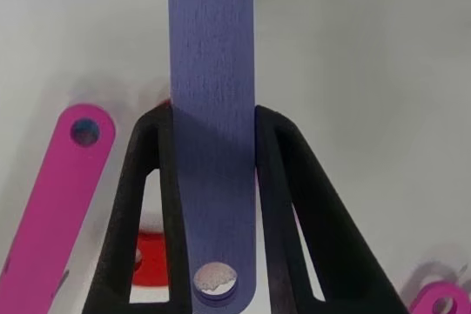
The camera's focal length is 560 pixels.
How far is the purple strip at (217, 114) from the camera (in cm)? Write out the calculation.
Actual size: about 1.9 cm
Edge pixels: (173, 116), (255, 114)
Apparent size = sqrt((255 - 173)^2 + (116 - 114)^2) = 82 px
Distance = focal length * actual size / apparent size = 560 * 1.9 / 82 = 13.0 cm
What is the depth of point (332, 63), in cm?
19.8
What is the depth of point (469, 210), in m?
0.211
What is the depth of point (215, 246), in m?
0.135
